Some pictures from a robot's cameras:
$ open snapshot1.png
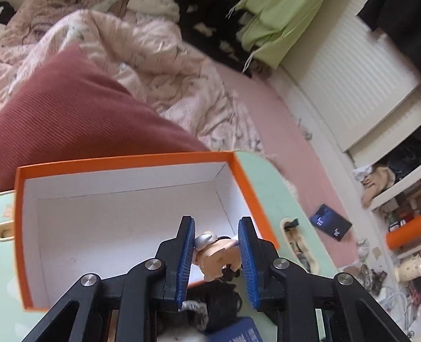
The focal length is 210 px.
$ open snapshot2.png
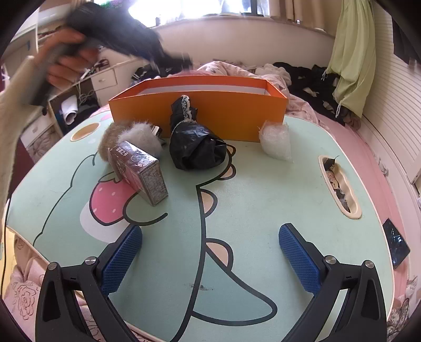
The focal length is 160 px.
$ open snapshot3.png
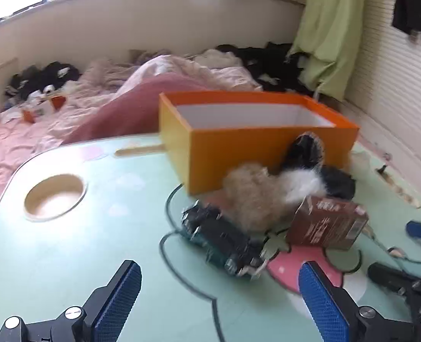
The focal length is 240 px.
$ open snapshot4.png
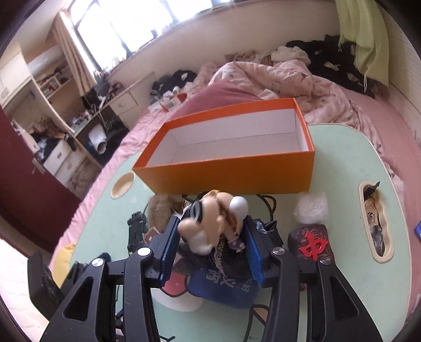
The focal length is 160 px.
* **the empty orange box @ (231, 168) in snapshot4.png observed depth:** 17 centimeters
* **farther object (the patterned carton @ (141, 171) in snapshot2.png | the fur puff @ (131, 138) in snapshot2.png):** the fur puff
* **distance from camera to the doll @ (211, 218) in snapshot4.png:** 9 centimeters
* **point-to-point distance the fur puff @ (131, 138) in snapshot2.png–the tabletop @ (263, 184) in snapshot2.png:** 14 centimeters
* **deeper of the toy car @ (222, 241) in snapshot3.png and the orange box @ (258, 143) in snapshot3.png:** the orange box
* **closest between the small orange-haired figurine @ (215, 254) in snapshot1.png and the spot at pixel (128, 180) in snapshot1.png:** the small orange-haired figurine @ (215, 254) in snapshot1.png
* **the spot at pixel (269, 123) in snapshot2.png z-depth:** 18 centimeters
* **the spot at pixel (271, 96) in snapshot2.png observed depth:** 16 centimeters
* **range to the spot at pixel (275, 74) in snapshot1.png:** 99 centimeters
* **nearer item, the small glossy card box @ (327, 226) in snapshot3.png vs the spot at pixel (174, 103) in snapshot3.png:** the small glossy card box @ (327, 226) in snapshot3.png
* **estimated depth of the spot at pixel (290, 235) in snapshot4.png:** 13 centimeters
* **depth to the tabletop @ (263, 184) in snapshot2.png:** 15 centimeters
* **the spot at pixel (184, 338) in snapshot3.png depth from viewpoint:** 11 centimeters
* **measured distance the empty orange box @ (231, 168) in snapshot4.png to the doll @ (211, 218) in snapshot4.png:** 9 centimeters
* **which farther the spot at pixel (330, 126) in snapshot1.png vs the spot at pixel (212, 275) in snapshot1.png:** the spot at pixel (330, 126) in snapshot1.png
